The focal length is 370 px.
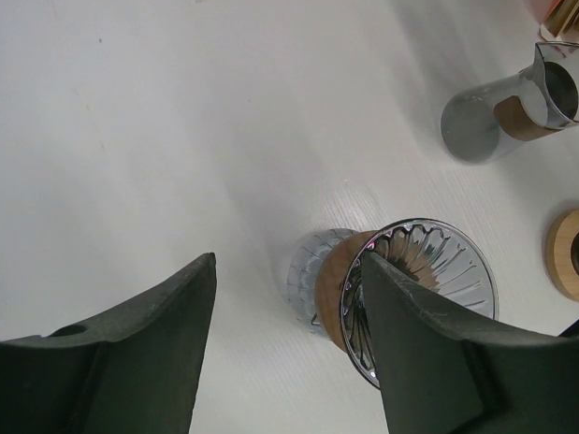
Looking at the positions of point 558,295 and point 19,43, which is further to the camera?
point 558,295

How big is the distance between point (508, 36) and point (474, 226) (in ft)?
0.83

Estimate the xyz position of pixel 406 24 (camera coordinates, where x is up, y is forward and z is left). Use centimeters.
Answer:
(22.7, 42.0, -13.8)

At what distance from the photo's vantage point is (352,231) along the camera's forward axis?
379mm

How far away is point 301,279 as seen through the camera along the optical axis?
364 mm

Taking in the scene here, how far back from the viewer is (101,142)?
33.6 cm

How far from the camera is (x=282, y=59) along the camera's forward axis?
0.38 m

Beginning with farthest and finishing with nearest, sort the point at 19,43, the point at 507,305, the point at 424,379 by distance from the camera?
the point at 507,305 > the point at 19,43 > the point at 424,379

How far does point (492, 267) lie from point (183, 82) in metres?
0.40

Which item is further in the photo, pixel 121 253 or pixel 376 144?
pixel 376 144

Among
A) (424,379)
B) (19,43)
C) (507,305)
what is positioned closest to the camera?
(424,379)

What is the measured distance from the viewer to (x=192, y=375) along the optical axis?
0.12 metres

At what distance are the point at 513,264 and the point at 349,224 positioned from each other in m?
0.21

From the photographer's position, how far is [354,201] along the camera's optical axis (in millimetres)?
387

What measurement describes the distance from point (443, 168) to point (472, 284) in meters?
0.21

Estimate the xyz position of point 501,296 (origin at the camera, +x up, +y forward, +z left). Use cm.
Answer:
(-9.2, 41.7, -24.8)

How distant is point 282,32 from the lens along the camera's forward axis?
1.265 ft

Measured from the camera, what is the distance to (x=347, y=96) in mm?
395

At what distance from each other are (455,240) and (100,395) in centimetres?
22.5

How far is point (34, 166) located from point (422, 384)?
1.190 feet

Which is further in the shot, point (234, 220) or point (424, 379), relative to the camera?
point (234, 220)

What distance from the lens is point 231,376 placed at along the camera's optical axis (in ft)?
1.13

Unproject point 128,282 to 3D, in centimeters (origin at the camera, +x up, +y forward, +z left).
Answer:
(-5.9, 33.1, 14.8)
